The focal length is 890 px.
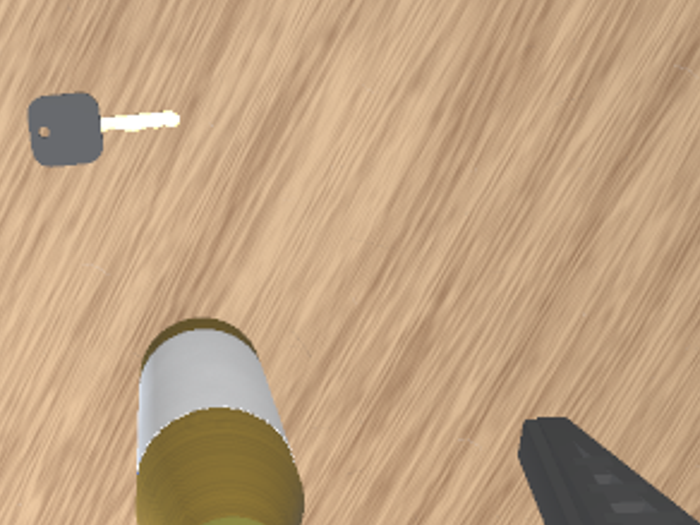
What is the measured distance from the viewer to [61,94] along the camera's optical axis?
307 mm

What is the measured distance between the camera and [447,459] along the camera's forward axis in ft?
1.241

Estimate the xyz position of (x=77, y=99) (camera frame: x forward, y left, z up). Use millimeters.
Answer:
(308, 98, 58)

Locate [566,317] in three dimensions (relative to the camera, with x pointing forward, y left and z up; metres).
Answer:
(0.374, -0.086, -0.022)

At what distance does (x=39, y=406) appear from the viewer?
0.335 metres

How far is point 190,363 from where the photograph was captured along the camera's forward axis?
0.294 meters

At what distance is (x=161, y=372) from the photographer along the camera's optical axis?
0.298 meters

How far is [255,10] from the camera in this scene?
318 millimetres

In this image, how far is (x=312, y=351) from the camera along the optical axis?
0.354m

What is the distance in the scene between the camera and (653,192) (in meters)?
0.369
